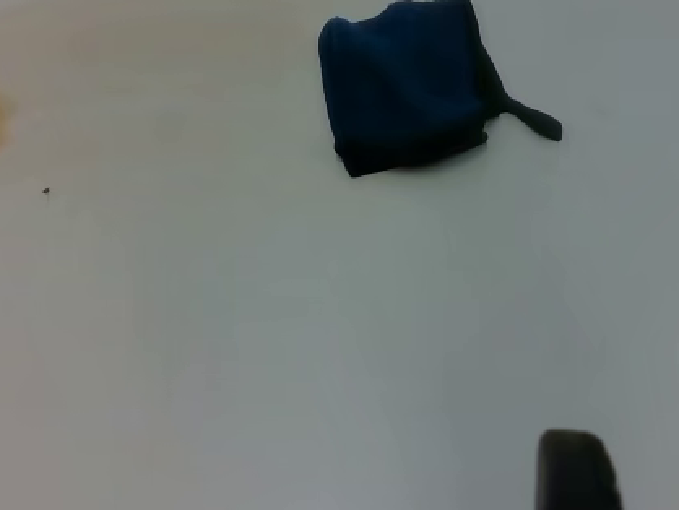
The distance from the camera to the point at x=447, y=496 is 48 centimeters.
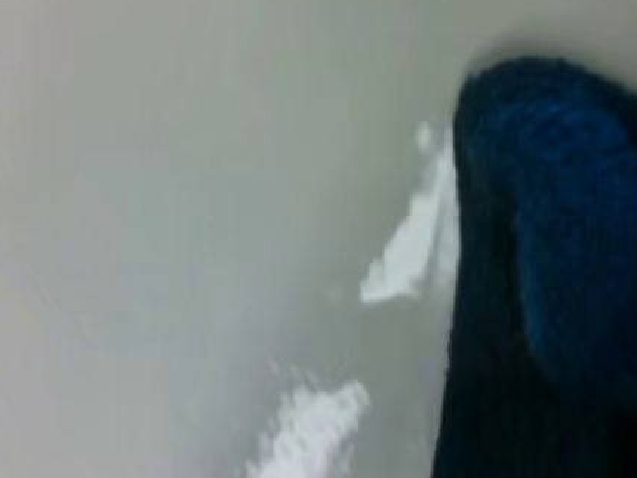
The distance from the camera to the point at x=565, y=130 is 12 centimeters.
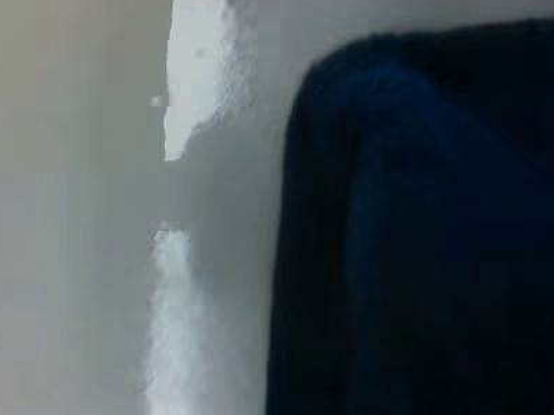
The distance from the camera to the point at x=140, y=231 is 16 centimeters.
